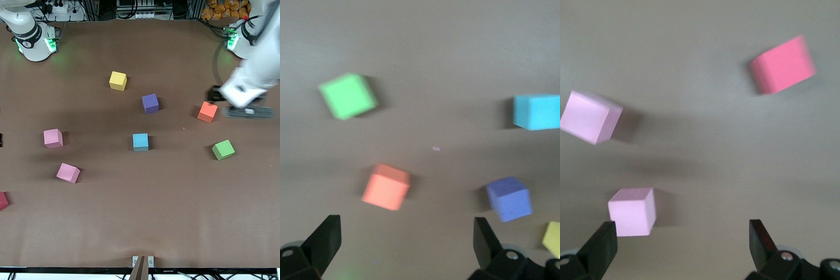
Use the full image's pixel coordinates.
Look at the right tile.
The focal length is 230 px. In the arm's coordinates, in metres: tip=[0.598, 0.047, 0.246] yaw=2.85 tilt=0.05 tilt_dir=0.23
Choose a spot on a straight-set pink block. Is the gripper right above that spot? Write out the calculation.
Straight-set pink block: at (632, 211)
Spot straight below the gripper: (696, 154)
Gap right in the picture ≈ -0.101 m
Gap up in the picture ≈ -0.080 m
Picture right, in the arm's axes = (cos(yaw), sin(yaw)) = (cos(2.85), sin(2.85)) = (-0.958, 0.287)
Picture up, in the arm's axes = (-sin(yaw), cos(yaw)) = (-0.287, -0.958)
Move = gap right × picture right + gap up × picture up = -0.101 × (-0.958, 0.287) + (-0.080) × (-0.287, -0.958) = (0.120, 0.048) m
Target = tip + move = (0.598, 0.047) + (0.120, 0.048) = (0.718, 0.095) m
Length of the move = √(0.120² + 0.048²) = 0.129 m
Lined up (within 0.02 m)? 0.129 ≥ 0.02, so no
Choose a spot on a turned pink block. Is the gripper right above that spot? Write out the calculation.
Turned pink block: at (589, 117)
Spot straight below the gripper: (696, 154)
Gap right in the picture ≈ -0.165 m
Gap up in the picture ≈ 0.072 m
Picture right, in the arm's axes = (cos(yaw), sin(yaw)) = (cos(2.85), sin(2.85)) = (-0.958, 0.287)
Picture up, in the arm's axes = (-sin(yaw), cos(yaw)) = (-0.287, -0.958)
Move = gap right × picture right + gap up × picture up = -0.165 × (-0.958, 0.287) + 0.072 × (-0.287, -0.958) = (0.137, -0.116) m
Target = tip + move = (0.598, 0.047) + (0.137, -0.116) = (0.735, -0.069) m
Length of the move = √(0.137² + (-0.116)²) = 0.180 m
Lined up (within 0.02 m)? 0.180 ≥ 0.02, so no
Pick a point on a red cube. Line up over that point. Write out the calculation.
Red cube: at (782, 64)
Spot straight below the gripper: (696, 154)
Gap right in the picture ≈ 0.128 m
Gap up in the picture ≈ 0.145 m
Picture right, in the arm's axes = (cos(yaw), sin(yaw)) = (cos(2.85), sin(2.85)) = (-0.958, 0.287)
Picture up, in the arm's axes = (-sin(yaw), cos(yaw)) = (-0.287, -0.958)
Move = gap right × picture right + gap up × picture up = 0.128 × (-0.958, 0.287) + 0.145 × (-0.287, -0.958) = (-0.164, -0.102) m
Target = tip + move = (0.598, 0.047) + (-0.164, -0.102) = (0.434, -0.055) m
Length of the move = √((-0.164)² + (-0.102)²) = 0.193 m
Lined up before the move (within 0.02 m)? 0.193 ≥ 0.02, so no
